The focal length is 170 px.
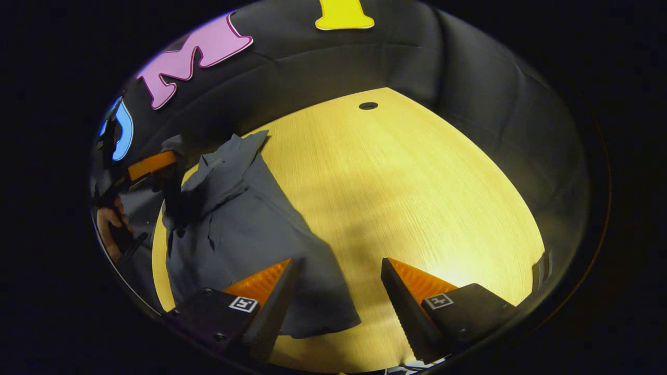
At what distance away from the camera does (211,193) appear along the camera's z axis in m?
0.335

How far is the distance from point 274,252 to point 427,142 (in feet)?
1.101

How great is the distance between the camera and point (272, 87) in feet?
1.214

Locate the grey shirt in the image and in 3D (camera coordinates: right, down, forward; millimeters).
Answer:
[250, 229], at (-148, 75, 261)

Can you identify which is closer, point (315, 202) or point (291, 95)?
point (315, 202)

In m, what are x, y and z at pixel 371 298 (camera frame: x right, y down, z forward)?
(0.043, 0.142, 0.156)

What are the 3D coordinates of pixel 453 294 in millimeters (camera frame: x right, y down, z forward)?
(68, 66, 59)

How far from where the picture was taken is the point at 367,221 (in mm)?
218

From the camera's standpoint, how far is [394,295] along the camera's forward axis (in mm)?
95

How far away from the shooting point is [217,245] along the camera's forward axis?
0.831 ft

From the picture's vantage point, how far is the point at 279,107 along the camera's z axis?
1.509 ft

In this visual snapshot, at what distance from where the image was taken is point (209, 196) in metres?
0.332

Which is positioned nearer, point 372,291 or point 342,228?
point 372,291

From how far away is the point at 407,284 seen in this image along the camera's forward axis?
3.48 inches

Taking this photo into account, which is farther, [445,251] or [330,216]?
[330,216]

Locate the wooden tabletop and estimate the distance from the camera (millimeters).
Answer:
[417, 198], 213 millimeters

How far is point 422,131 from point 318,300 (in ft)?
1.221

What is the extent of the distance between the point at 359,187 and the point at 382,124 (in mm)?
194

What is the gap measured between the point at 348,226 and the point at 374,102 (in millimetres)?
400
